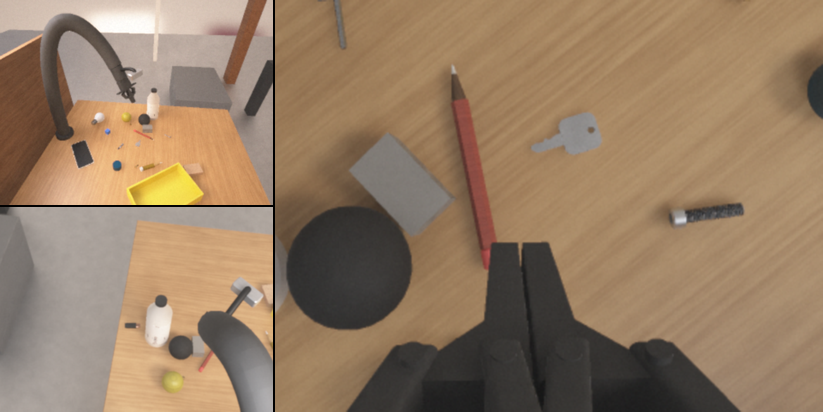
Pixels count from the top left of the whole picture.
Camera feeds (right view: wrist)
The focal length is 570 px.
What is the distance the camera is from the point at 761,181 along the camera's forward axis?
34.9 cm

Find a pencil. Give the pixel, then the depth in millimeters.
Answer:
(473, 168), 332 millimeters

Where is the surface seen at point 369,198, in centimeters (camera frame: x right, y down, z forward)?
(-10.9, -0.4, 33.9)

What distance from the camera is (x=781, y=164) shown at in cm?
35.0

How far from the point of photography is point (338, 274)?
273mm

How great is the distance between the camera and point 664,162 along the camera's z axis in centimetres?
34.7

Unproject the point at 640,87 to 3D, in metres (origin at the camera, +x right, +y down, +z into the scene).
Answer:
(0.053, -0.070, 0.346)

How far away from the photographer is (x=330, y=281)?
0.272 meters

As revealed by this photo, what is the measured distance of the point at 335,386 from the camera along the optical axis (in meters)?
0.338

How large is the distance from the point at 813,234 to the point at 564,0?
19.8cm

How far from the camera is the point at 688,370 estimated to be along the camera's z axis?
0.320 ft

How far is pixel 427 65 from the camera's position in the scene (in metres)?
0.340

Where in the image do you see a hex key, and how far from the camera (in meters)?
[338, 15], 0.334 meters

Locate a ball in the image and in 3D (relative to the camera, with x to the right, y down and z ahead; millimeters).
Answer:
(349, 269), at (-97, 31, 274)

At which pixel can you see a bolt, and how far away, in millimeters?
(702, 214), 338 millimeters

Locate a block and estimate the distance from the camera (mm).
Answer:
(402, 184), 313 mm
